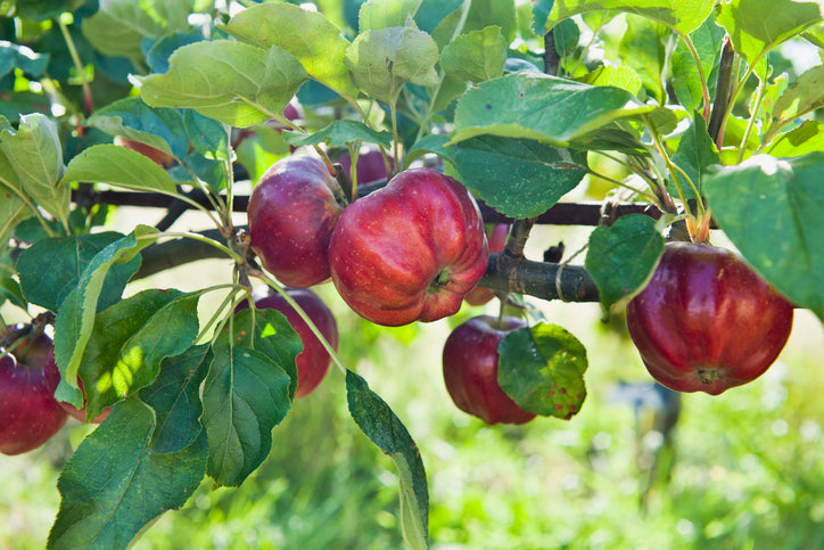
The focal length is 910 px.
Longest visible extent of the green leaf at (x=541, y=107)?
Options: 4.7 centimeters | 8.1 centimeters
8.1 centimeters
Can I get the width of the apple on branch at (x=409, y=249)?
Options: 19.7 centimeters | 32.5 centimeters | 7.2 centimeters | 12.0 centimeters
7.2 centimeters
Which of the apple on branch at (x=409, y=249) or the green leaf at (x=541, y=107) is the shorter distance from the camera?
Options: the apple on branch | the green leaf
the green leaf
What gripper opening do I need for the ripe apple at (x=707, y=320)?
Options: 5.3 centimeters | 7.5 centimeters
7.5 centimeters
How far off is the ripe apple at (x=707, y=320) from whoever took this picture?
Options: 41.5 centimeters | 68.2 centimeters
41.5 centimeters
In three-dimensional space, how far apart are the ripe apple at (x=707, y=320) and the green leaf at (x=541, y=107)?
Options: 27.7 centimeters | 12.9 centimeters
12.9 centimeters
